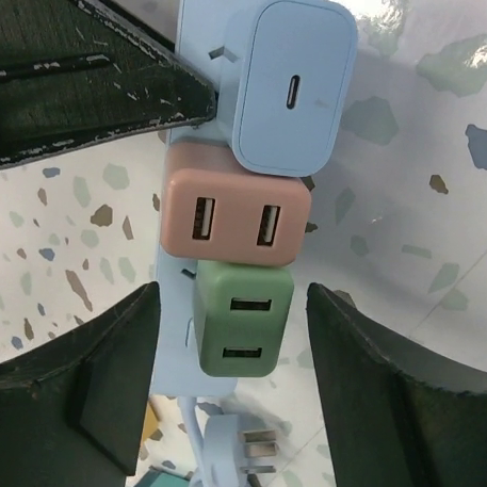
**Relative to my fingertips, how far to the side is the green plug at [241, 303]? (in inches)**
0.1 inches right

